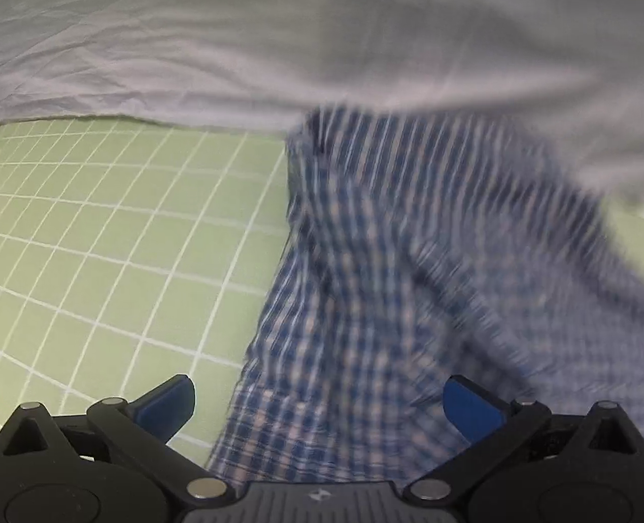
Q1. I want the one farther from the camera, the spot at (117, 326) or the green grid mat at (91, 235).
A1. green grid mat at (91, 235)

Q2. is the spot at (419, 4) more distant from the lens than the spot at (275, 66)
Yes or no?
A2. No.

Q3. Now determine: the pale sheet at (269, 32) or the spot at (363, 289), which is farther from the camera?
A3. pale sheet at (269, 32)

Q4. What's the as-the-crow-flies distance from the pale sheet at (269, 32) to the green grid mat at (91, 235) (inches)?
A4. 8.5

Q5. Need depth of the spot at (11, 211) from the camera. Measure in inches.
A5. 10.8

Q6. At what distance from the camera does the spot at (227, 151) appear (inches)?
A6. 11.8

